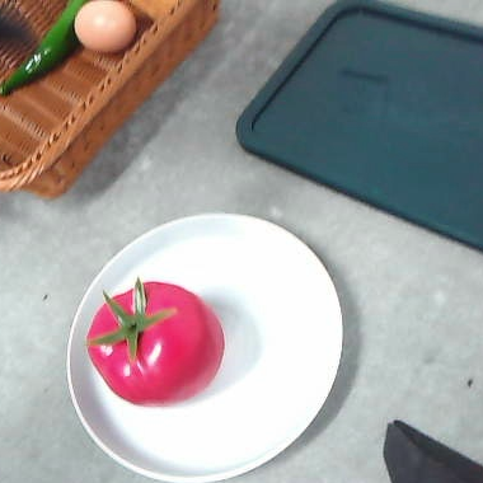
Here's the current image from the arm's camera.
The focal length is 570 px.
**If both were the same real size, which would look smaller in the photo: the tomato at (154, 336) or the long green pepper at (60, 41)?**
the long green pepper

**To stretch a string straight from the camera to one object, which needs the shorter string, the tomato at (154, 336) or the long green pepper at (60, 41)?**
the tomato

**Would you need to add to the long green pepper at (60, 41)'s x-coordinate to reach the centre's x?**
yes

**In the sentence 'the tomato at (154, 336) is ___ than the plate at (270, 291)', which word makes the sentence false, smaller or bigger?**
bigger

